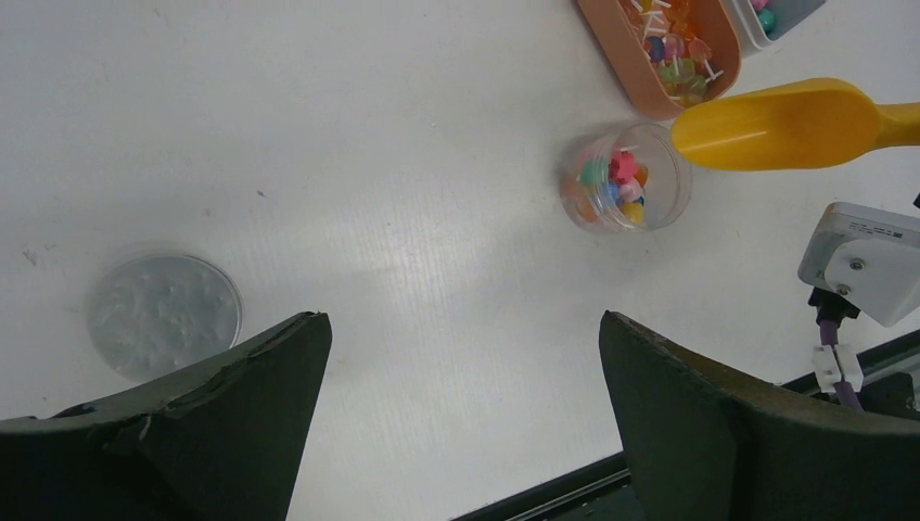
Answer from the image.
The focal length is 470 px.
What's the left-right separation from the fingertips to the yellow-orange scoop @ (809, 124)?
A: 0.231 m to the left
B: 0.231 m to the right
B
If the gripper moves 0.3 m in the direction it points, is it still short of the yellow-orange scoop @ (809, 124), or not?
A: Yes
B: No
B
